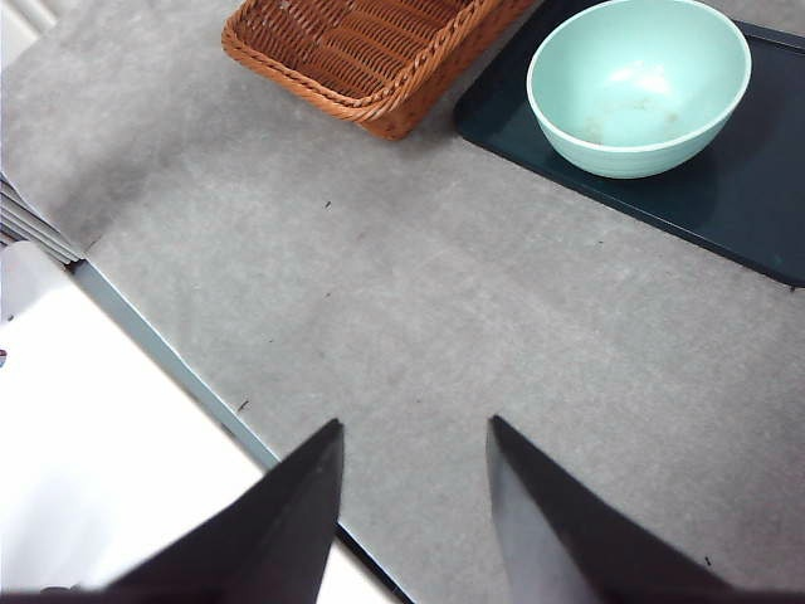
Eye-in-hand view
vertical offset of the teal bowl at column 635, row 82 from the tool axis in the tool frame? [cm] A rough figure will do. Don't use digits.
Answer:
seven centimetres up
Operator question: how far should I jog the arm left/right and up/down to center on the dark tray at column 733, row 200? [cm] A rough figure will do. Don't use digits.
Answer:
nineteen centimetres to the right, one centimetre up
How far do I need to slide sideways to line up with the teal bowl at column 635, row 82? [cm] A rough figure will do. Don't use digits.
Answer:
fifteen centimetres to the right
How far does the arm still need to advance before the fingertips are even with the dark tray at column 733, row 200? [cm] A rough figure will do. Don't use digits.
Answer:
twenty-three centimetres
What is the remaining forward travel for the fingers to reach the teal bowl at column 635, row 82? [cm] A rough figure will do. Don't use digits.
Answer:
thirty centimetres
